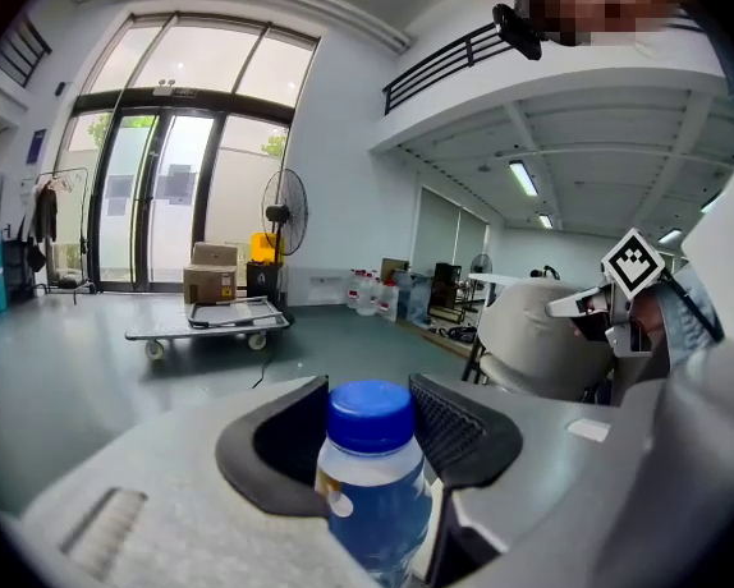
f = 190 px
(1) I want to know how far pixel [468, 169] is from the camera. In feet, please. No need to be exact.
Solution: 10 feet
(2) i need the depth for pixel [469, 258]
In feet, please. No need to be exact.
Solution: 17 feet
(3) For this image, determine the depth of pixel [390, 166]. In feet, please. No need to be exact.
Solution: 9 feet
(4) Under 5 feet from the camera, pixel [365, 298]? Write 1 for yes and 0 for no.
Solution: 0
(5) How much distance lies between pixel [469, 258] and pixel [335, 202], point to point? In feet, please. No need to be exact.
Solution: 14 feet
